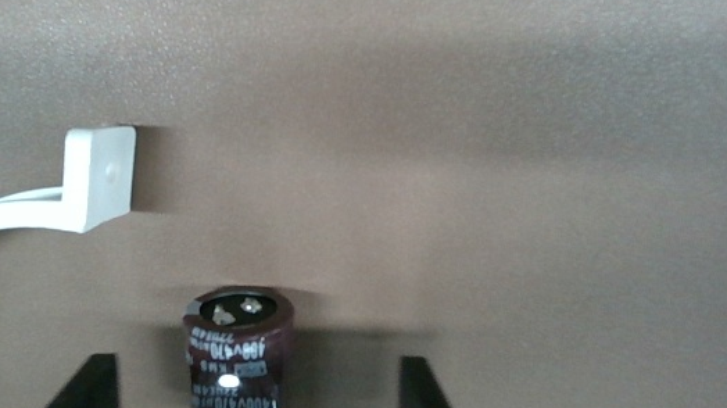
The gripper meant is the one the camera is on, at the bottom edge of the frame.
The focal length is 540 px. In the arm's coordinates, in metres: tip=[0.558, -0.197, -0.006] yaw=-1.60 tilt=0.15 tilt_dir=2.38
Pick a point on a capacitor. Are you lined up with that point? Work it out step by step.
Capacitor: pixel (242, 392)
Where the gripper would land: (257, 391)
Error right in the image ~ 0.002 m
Error up in the image ~ 0.017 m
Image right, in the arm's axes = (cos(yaw), sin(yaw)) = (cos(-1.60), sin(-1.60)) = (-0.029, -1.000)
Image up, in the arm's axes = (-sin(yaw), cos(yaw)) = (1.000, -0.029)
Move = error right * image right + error up * image up = 0.002 * (-0.029, -1.000) + 0.017 * (1.000, -0.029) = (0.017, -0.002) m
Goal = tip + move = (0.558, -0.197) + (0.017, -0.002) = (0.575, -0.199) m
Distance to move = sqrt(0.017**2 + (-0.002)**2) = 0.017 m
Lined up (within 0.02 m)? 0.017 < 0.02, so yes
